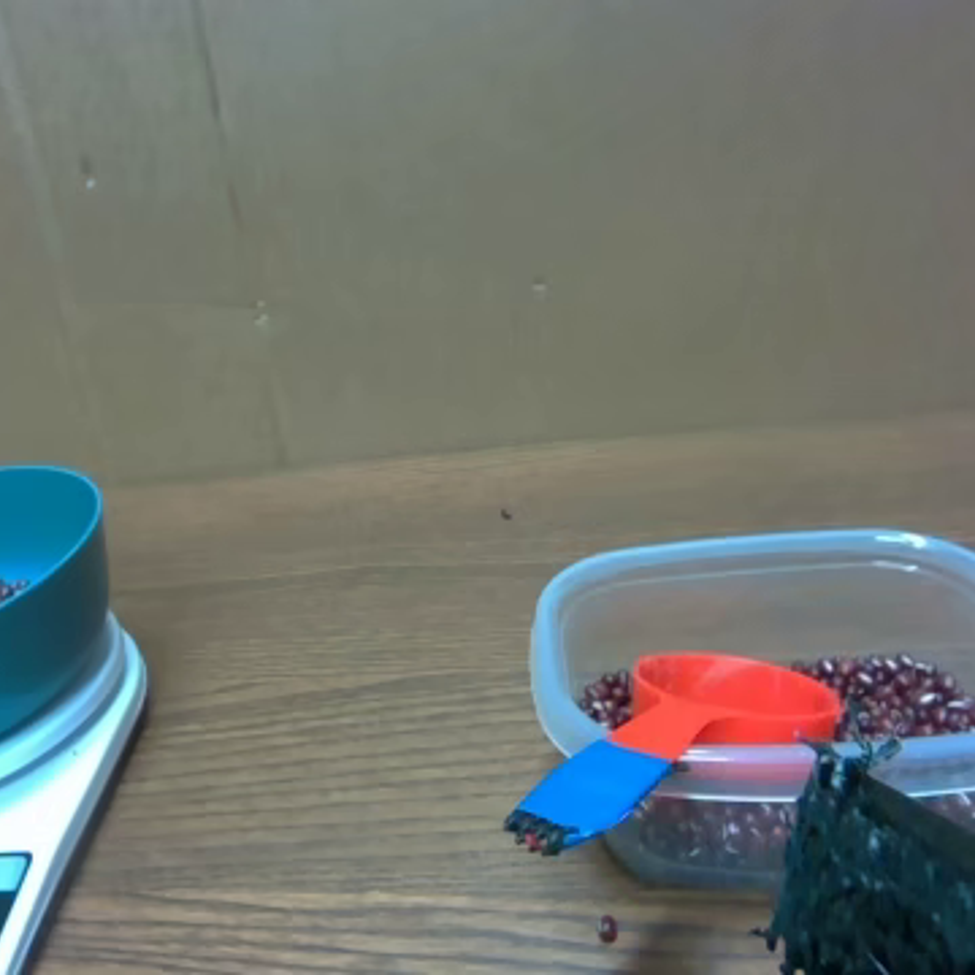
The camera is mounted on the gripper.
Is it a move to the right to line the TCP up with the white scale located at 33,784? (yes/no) No
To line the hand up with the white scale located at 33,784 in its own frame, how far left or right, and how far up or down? 13.6 cm left and 18.2 cm down
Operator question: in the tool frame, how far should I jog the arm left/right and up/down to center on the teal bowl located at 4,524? 18.9 cm left and 13.2 cm down
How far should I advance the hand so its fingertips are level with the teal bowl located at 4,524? 32.3 cm
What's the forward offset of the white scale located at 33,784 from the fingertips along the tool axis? 19.5 cm
